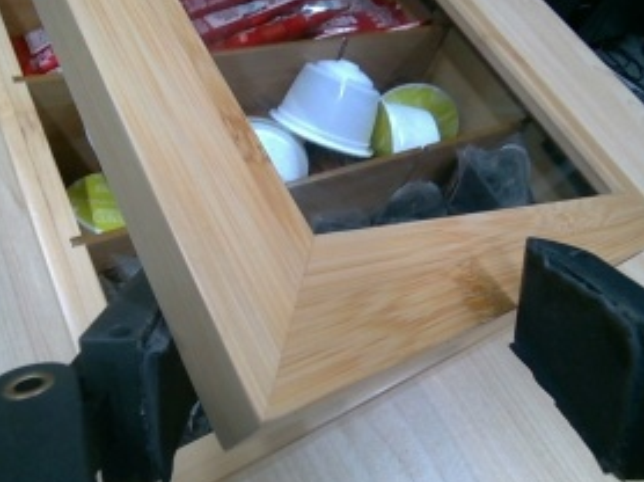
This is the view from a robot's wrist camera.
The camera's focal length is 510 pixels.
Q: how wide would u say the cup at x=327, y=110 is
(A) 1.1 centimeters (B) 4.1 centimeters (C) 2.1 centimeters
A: (B) 4.1 centimeters
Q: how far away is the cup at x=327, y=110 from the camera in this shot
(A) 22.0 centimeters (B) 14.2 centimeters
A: (A) 22.0 centimeters
